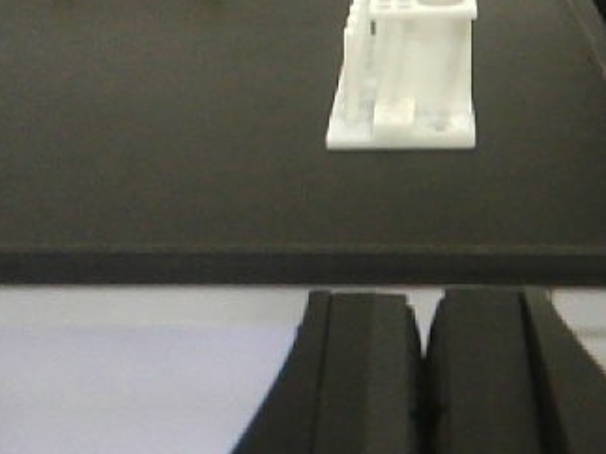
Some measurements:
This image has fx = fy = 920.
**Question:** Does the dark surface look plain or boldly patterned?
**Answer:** Mostly plain

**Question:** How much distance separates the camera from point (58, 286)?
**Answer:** approximately 52.7 cm

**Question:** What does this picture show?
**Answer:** A white plastic-looking holder stands on a dark countertop, with two dark gripper fingers in the foreground at the bottom.

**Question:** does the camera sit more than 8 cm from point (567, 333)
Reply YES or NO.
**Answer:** YES

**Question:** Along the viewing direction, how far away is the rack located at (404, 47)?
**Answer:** approximately 59.0 cm

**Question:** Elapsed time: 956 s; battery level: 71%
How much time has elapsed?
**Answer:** The elapsed time is 956 seconds.

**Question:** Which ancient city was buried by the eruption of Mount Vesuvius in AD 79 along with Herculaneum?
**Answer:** Pompeii

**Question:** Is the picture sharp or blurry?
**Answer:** Somewhat blurry

